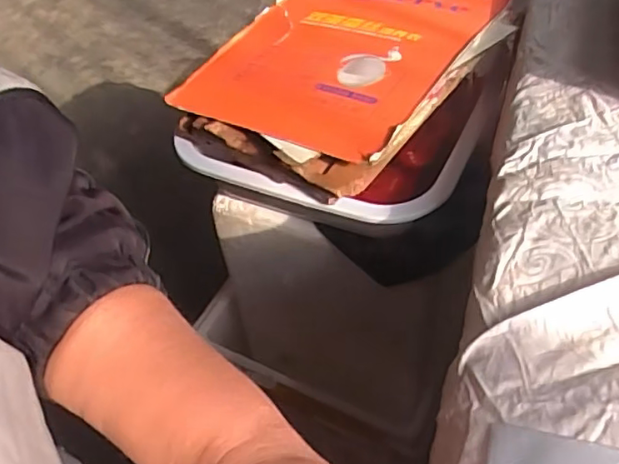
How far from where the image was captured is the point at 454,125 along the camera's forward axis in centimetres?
68.0

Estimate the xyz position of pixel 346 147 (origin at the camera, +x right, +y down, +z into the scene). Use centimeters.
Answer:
(3.2, -7.2, 50.2)

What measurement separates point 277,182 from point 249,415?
0.336m

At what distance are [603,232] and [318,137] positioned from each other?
239 millimetres

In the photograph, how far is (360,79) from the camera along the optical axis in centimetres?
56.3

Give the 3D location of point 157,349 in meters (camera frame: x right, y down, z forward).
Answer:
(-0.065, 0.050, 0.252)

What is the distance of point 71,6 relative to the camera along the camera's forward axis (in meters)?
1.790

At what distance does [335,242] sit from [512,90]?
0.222 metres

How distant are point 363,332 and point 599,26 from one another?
0.396 m

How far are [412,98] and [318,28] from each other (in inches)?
6.94

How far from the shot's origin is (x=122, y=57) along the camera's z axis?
1.610 metres

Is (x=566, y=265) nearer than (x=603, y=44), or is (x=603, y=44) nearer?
(x=566, y=265)

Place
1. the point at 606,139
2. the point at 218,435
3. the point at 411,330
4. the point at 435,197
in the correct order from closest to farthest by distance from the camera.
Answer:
the point at 218,435
the point at 606,139
the point at 435,197
the point at 411,330

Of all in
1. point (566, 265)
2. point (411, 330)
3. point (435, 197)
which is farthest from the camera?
point (411, 330)

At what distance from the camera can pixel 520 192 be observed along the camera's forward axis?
0.427 meters

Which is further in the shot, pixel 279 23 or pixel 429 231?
pixel 279 23

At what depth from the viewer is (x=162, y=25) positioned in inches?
69.05

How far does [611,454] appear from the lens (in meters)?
0.293

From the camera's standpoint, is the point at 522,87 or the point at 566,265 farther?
the point at 522,87

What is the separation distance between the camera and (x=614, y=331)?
1.115 ft

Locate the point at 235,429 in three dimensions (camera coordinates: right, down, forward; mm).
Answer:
(-28, 76, 225)

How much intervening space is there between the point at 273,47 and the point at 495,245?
34.4 cm

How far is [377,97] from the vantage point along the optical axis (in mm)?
535
